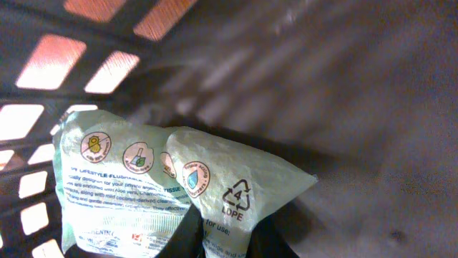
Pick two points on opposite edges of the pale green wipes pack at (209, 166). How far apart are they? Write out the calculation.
Real span ≈ 4.7 cm
Endpoints: (173, 132), (262, 218)
Apparent span = sqrt((262 - 173)^2 + (218 - 132)^2) = 124 px
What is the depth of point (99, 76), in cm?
9.5
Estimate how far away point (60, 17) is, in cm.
6.4
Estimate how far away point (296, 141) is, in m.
0.093
